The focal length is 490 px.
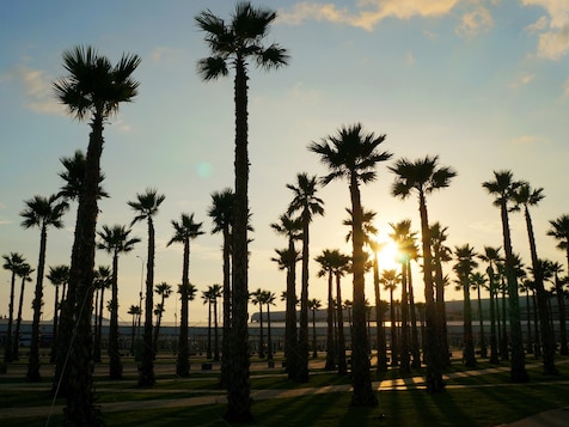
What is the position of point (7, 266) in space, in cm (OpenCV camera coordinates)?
(-3560, 676, 6230)

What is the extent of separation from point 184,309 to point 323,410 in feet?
70.5

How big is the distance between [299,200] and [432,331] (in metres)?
15.7

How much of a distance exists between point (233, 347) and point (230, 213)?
68.9 ft

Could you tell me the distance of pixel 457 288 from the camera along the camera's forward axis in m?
74.4

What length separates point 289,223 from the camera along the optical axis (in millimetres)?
42916

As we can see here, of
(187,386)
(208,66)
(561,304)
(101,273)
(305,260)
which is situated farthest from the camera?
(101,273)

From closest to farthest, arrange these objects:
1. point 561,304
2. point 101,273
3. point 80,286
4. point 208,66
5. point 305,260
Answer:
point 80,286
point 208,66
point 305,260
point 561,304
point 101,273

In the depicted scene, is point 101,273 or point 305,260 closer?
point 305,260

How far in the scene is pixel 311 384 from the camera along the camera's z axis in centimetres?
3293

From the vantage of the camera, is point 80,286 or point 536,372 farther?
point 536,372

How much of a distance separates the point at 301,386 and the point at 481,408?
540 inches

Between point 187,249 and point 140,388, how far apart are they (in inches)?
493

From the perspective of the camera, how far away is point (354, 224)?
24.1 meters

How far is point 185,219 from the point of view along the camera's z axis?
40.5 meters

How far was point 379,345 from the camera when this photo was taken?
4213 centimetres

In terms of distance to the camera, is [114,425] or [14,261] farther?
[14,261]

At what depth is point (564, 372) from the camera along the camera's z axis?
39.3 metres

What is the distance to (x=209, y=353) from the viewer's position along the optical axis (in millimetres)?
73630

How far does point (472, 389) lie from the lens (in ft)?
90.6

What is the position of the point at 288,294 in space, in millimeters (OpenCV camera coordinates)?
(322, 6466, 38920)

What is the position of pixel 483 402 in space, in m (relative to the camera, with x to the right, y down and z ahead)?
(8.65, 8.21, 21.47)

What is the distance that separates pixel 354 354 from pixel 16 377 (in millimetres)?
27713
